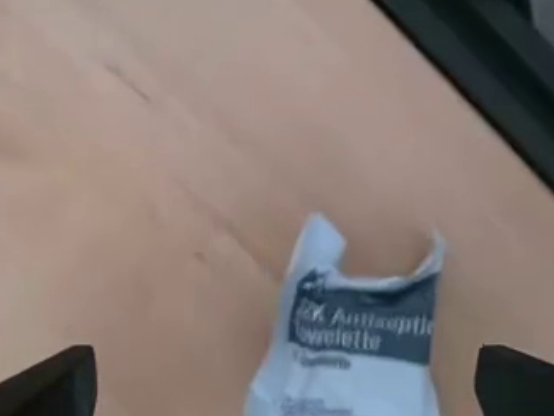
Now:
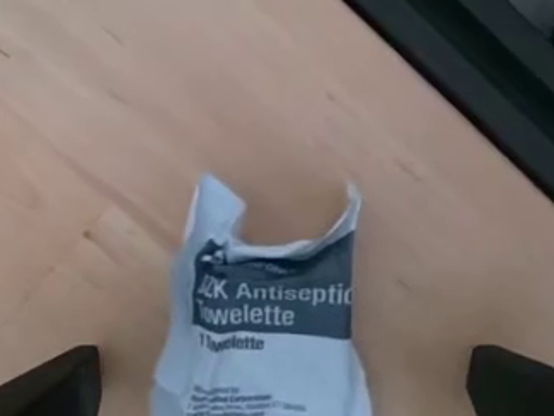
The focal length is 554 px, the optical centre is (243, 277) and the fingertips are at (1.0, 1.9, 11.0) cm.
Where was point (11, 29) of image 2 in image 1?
[150, 78]
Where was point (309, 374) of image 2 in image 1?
[388, 394]
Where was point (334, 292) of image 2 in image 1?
[418, 323]
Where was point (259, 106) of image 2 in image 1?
[360, 157]
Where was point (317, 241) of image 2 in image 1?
[407, 278]
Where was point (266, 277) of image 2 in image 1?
[360, 305]
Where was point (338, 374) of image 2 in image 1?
[414, 396]
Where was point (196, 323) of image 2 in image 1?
[292, 340]
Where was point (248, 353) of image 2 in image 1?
[336, 371]
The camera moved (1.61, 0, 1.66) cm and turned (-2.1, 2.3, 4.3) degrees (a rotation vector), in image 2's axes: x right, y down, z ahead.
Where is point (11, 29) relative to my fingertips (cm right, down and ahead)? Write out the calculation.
Match in image 1: (150, 78)
Lens distortion: small
Corrected for the turn = (150, 78) rotated by (2.1, -2.3, -4.3) degrees = (110, 62)
Disparity in x = 110 - 11 = 99 px
Pixels from centre = 110 - 243 = -133 px
Depth = (focal length * move right - pixels from centre * move ahead) / disparity = (554 * 1.61 - (-133) * 1.66) / 99 = (891.94 - (-220.78)) / 99 = 1112.72 / 99 = 11.2 cm
Right of the camera = (x - centre x) * depth / focal length = (11 - 243) * 11.2 / 554 = -4.7 cm
Down from the camera = (y - centre y) * depth / focal length = (29 - 277) * 11.2 / 554 = -5.0 cm
From the fingertips = (right, down, depth) - fingertips = (-4.7, -5.0, 11.2) - (1.0, 1.9, 11.0) = (-5.7, -6.9, 0.2) cm
Is that point where the fingertips would close? no
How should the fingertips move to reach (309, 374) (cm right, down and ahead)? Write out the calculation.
Match in image 1: (388, 394)
Lens distortion: small
Corrected for the turn = (388, 394) rotated by (2.1, -2.3, -4.3) degrees = (371, 362)
Disparity in x = 371 - 309 = 62 px
Pixels from centre = 371 - 243 = 128 px
Depth = (focal length * move right - pixels from centre * move ahead) / disparity = (554 * 1.61 - 128 * 1.66) / 62 = (891.94 - 212.48) / 62 = 679.46 / 62 = 11.0 cm
Right of the camera = (x - centre x) * depth / focal length = (309 - 243) * 11.0 / 554 = 1.3 cm
Down from the camera = (y - centre y) * depth / focal length = (374 - 277) * 11.0 / 554 = 1.9 cm
From the fingertips = (right, down, depth) - fingertips = (1.3, 1.9, 11.0) - (1.0, 1.9, 11.0) = (0.3, 0.0, 0.0) cm
Is that point where the fingertips would close? yes
